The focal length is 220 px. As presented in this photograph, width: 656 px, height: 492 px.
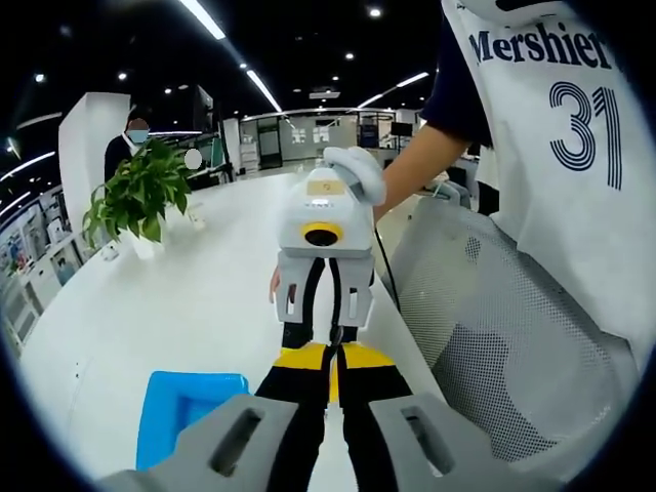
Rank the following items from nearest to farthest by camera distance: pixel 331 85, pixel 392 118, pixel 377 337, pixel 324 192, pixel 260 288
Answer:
pixel 324 192, pixel 377 337, pixel 260 288, pixel 331 85, pixel 392 118

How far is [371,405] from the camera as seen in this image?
5.4 cm

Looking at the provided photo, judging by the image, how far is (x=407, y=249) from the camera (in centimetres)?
34.8

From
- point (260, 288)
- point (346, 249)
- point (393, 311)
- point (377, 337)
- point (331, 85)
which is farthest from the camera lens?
point (331, 85)

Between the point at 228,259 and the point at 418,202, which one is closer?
the point at 418,202

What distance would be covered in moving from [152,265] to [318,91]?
18.657 ft

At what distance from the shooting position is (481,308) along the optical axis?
0.737 feet

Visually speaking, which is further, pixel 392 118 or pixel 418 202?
pixel 392 118

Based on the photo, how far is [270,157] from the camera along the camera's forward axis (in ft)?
18.11

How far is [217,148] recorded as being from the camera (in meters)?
1.46

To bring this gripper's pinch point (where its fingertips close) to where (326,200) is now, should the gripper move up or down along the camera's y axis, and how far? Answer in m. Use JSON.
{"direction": "up", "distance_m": 0.089}

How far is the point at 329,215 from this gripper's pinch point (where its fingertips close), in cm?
8.2

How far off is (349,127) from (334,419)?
6.38 metres

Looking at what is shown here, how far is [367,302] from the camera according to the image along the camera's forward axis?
175mm

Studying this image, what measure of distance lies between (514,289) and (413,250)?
17.8 cm

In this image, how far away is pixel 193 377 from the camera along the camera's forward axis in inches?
6.14

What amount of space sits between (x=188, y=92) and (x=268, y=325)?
475.7 centimetres

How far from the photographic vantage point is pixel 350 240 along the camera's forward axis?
0.514ft

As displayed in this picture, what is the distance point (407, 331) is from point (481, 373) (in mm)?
122

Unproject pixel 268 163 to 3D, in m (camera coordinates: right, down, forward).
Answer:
(-1.772, -2.373, 5.572)

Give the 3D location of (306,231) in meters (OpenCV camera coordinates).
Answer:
(-0.016, -0.011, 0.143)

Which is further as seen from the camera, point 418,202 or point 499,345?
point 418,202

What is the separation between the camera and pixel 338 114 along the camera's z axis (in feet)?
17.25

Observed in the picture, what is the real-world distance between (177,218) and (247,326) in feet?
2.82

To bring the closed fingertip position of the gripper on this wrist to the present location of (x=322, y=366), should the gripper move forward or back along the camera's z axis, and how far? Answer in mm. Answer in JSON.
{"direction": "back", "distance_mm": 27}

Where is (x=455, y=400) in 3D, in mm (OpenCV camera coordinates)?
(154, 189, 185)

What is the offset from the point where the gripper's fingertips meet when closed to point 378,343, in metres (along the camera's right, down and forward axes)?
(0.058, 0.065, 0.140)
